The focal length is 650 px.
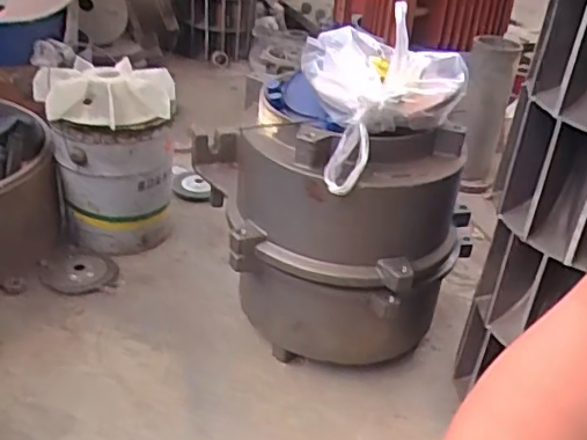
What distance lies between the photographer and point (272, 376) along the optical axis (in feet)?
2.630

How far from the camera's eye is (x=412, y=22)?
143.2 centimetres

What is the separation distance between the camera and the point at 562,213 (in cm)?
64.2

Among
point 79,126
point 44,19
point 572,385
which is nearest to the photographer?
point 572,385

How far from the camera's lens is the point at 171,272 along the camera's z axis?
966 mm

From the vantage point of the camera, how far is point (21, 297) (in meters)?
0.886

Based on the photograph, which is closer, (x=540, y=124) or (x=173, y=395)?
(x=540, y=124)

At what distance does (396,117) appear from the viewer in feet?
2.188

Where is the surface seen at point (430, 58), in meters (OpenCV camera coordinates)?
(0.149, -0.176, 0.698)

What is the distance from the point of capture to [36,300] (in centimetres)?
88.3

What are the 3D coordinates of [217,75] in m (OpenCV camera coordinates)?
(-0.203, -0.385, 1.747)

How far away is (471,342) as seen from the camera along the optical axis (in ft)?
2.508

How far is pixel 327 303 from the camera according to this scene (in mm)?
741

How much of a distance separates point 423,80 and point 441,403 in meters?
0.396

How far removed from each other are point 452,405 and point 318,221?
0.307 metres

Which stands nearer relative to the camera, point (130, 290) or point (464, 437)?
point (464, 437)

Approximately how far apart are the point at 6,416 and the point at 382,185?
0.478m

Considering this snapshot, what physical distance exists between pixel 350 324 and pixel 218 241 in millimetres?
341

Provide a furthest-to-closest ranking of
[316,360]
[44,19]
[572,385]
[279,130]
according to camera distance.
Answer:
[44,19], [316,360], [279,130], [572,385]

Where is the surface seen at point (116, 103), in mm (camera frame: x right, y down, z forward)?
(-234, -154, 874)

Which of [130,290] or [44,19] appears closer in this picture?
[130,290]

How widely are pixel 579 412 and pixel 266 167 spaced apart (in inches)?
16.17

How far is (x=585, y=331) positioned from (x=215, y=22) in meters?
1.606
